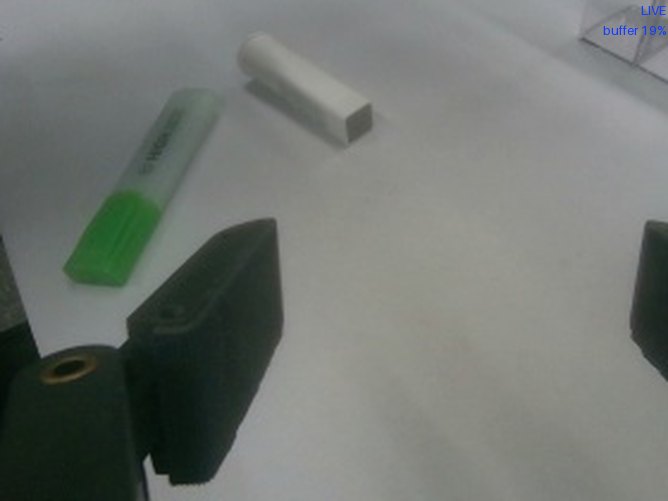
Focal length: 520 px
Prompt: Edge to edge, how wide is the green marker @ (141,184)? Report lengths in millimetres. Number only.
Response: 24

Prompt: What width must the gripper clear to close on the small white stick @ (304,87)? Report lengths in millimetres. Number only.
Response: 26

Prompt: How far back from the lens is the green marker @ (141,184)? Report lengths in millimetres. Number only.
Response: 238

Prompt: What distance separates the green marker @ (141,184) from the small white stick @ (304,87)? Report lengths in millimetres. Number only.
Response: 91

